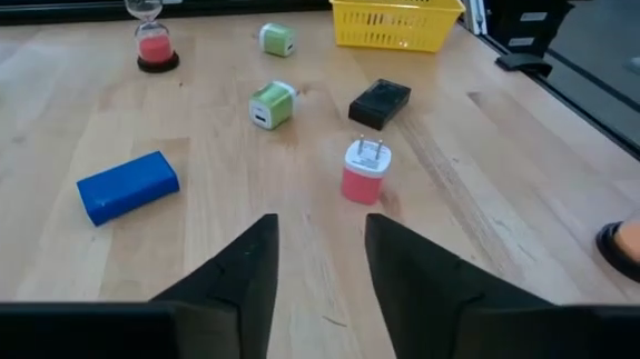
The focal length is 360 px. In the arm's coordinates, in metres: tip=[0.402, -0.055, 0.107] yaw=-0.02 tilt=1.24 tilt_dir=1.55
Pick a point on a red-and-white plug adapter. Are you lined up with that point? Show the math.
Red-and-white plug adapter: at (364, 170)
Spot straight below the gripper: below the image
Error right in the image: about 0.043 m
Error up in the image: about 0.112 m
Image right, in the arm's axes = (cos(yaw), sin(yaw)) = (cos(-0.02), sin(-0.02)) = (1.000, -0.020)
Image up, in the arm's axes = (-sin(yaw), cos(yaw)) = (0.020, 1.000)
Move = error right * image right + error up * image up = 0.043 * (1.000, -0.020) + 0.112 * (0.020, 1.000) = (0.045, 0.111) m
Target = tip + move = (0.402, -0.055) + (0.045, 0.111) = (0.447, 0.056) m
Distance to move = sqrt(0.045^2 + 0.111^2) = 0.120 m
Lined up (within 0.02 m)? 0.120 >= 0.02, so no
